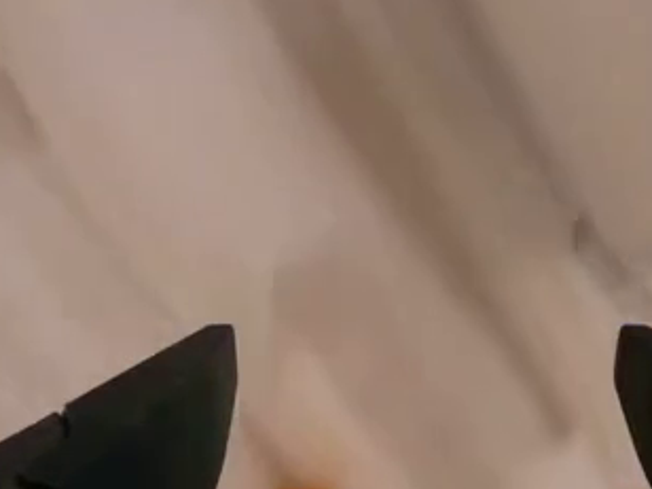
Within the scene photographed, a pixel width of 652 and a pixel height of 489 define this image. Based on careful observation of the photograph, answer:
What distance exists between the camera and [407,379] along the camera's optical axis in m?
0.341

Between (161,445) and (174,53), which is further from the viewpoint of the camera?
(174,53)

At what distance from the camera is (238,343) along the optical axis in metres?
0.341

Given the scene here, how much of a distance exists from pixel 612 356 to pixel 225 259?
19.3 centimetres

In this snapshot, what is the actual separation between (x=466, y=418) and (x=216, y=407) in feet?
0.887

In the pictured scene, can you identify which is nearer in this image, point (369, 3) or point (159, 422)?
point (159, 422)

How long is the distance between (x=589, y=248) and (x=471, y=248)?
0.056m

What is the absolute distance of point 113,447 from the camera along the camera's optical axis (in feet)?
0.225

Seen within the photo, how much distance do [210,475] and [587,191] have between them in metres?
0.212

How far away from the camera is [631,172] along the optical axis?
0.261 m

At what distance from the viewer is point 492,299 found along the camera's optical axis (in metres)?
0.326

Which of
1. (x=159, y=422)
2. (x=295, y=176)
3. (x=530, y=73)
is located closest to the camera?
(x=159, y=422)

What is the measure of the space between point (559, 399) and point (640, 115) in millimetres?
152

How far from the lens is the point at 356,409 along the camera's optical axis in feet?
1.140

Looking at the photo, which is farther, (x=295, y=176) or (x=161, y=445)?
(x=295, y=176)

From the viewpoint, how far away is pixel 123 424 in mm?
73

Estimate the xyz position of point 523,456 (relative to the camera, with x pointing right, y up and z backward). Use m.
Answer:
(0.102, -0.109, -0.350)

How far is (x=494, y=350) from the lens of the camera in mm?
334

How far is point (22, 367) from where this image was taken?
1.152 feet

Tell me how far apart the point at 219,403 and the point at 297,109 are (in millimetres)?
222

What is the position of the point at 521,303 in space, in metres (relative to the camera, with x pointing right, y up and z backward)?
(0.094, -0.028, -0.326)

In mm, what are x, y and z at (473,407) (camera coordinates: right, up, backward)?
(74, -82, -344)

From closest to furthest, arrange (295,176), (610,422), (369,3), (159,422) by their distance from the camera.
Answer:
(159,422)
(369,3)
(295,176)
(610,422)
